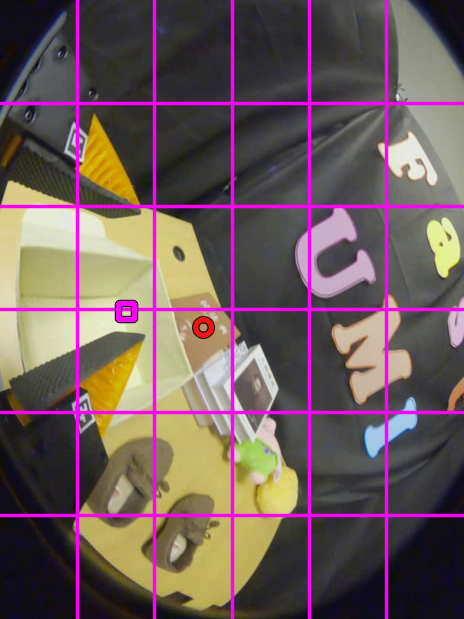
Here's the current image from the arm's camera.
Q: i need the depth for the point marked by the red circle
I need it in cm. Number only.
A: 61.0
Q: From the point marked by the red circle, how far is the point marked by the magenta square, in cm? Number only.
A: 24.3
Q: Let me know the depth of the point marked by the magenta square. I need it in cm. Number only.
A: 42.8
